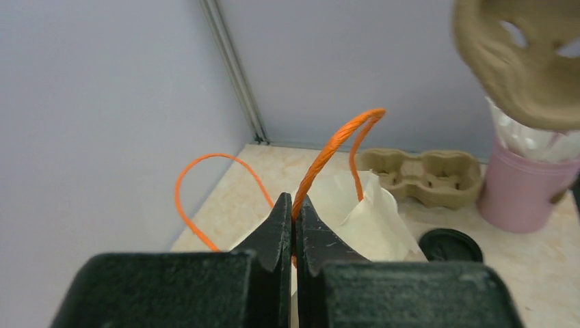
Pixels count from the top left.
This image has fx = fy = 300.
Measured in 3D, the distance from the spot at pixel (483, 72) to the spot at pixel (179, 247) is 61.9 cm.
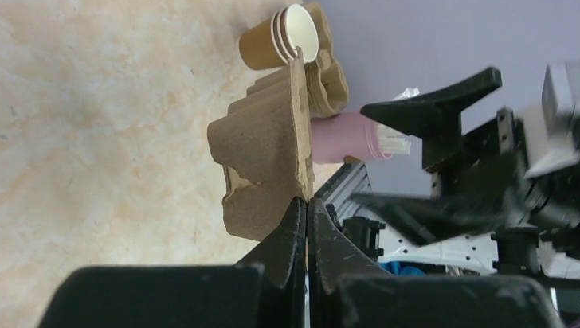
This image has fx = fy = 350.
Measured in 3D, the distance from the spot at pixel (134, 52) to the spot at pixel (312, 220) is 41.0 cm.
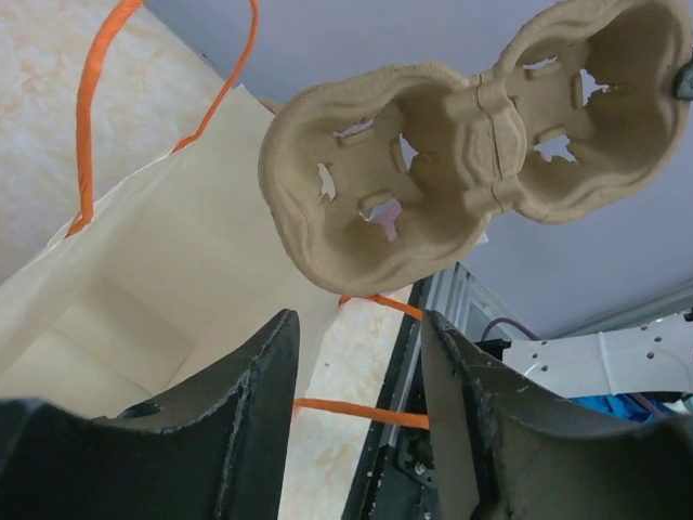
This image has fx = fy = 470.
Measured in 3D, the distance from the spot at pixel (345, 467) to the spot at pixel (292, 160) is 41.7 cm.
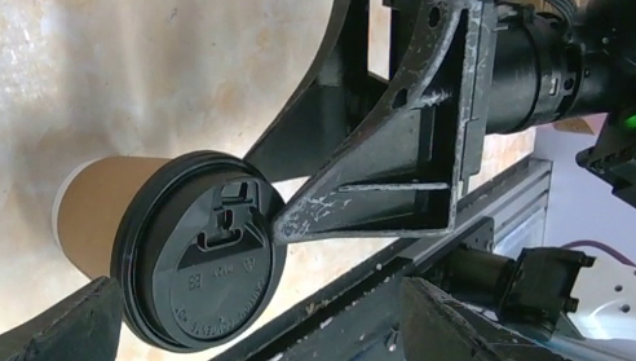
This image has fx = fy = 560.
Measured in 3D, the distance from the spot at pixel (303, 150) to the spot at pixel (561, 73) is 13.0 cm.
